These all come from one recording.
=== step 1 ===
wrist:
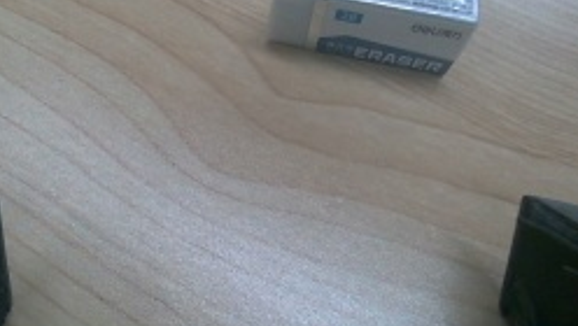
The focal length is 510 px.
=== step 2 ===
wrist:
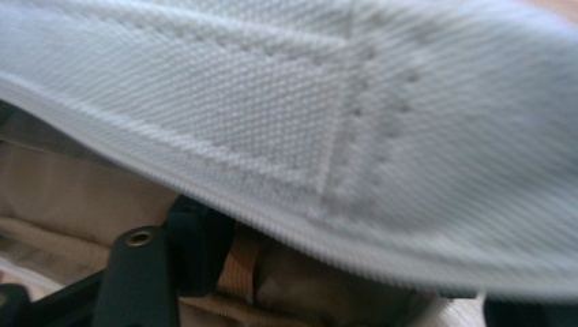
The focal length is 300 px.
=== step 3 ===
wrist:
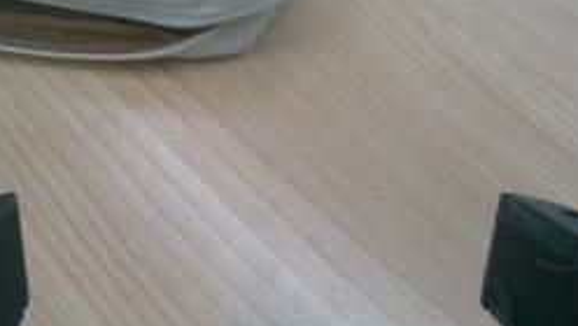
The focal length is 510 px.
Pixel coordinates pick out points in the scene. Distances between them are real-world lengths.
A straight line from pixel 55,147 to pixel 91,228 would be 0.038 m long.
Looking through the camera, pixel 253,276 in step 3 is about 0.157 m away.
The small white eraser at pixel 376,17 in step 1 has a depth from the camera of 0.115 m.
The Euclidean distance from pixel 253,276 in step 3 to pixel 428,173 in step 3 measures 0.071 m.
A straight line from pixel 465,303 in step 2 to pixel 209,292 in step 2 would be 0.074 m long.
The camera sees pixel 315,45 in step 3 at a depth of 0.211 m.
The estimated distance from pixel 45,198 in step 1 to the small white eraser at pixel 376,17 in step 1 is 0.081 m.
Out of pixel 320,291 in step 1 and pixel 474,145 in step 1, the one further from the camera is pixel 474,145 in step 1.
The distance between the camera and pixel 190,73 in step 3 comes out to 0.199 m.
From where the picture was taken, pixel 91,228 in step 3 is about 0.160 m away.
